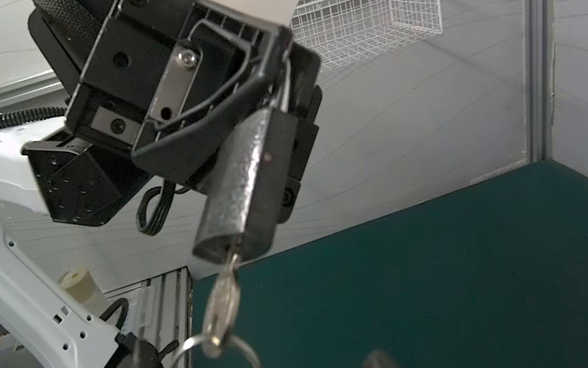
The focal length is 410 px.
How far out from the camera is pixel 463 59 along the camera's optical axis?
74.7 centimetres

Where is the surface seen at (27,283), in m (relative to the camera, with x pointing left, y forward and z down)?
(0.269, 0.401, 0.093)

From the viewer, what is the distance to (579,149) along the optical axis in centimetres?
77.5

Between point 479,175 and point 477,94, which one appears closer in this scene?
point 477,94

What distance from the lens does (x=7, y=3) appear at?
21.42 inches

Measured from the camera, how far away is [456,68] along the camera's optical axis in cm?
75.1

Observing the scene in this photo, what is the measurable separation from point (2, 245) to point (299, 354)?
1.273 ft

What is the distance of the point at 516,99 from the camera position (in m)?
0.805

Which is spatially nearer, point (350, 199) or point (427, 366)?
point (427, 366)

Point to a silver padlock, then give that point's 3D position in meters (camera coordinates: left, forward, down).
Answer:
[239,181], at (0.012, 0.088, -0.001)

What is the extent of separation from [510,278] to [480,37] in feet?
1.266

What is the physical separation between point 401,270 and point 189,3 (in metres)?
0.591

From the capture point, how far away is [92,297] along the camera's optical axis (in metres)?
0.636

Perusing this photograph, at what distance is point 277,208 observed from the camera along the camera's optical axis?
0.085 m

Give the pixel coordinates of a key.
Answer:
[224,301]

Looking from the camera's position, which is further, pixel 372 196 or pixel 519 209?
pixel 372 196

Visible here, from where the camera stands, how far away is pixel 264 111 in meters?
0.092

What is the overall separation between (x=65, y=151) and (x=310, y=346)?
44.5cm

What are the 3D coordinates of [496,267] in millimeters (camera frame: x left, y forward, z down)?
(-292, 641, 109)
